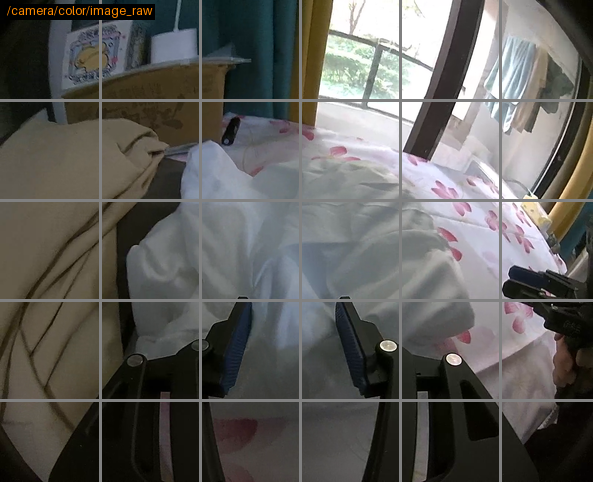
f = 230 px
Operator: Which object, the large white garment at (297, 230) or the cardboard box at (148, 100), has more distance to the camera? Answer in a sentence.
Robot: Depth comparison of the large white garment at (297, 230) and the cardboard box at (148, 100): the farther is the cardboard box.
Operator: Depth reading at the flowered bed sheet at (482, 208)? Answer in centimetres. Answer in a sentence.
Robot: The distance from the camera to the flowered bed sheet at (482, 208) comes out to 36.7 centimeters.
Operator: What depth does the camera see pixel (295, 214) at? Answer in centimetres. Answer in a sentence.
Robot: Relative to the camera, pixel (295, 214) sits at a depth of 15.1 centimeters.
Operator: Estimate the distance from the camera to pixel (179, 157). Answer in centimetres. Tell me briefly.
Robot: The range from the camera to pixel (179, 157) is 27.0 centimeters.
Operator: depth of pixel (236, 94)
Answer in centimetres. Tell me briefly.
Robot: The camera is separated from pixel (236, 94) by 35.9 centimeters.
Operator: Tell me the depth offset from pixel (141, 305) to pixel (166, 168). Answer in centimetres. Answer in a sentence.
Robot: Along the optical axis, pixel (166, 168) lies beyond pixel (141, 305) by 6.3 centimeters.
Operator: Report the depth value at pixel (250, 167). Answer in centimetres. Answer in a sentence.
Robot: Relative to the camera, pixel (250, 167) sits at a depth of 28.4 centimeters.
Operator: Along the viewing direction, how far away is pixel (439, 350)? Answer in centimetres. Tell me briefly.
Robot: The distance from the camera to pixel (439, 350) is 15.8 centimeters.
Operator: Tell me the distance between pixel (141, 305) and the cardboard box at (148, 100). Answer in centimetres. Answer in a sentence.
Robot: The distance separating pixel (141, 305) and the cardboard box at (148, 100) is roughly 27.1 centimeters.
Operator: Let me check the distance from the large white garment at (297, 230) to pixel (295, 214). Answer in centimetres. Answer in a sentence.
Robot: Going straight from the large white garment at (297, 230) to pixel (295, 214) covers 1.5 centimeters.
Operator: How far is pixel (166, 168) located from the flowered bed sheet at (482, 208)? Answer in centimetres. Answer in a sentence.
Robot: Pixel (166, 168) and the flowered bed sheet at (482, 208) sit about 55.9 centimeters from each other.
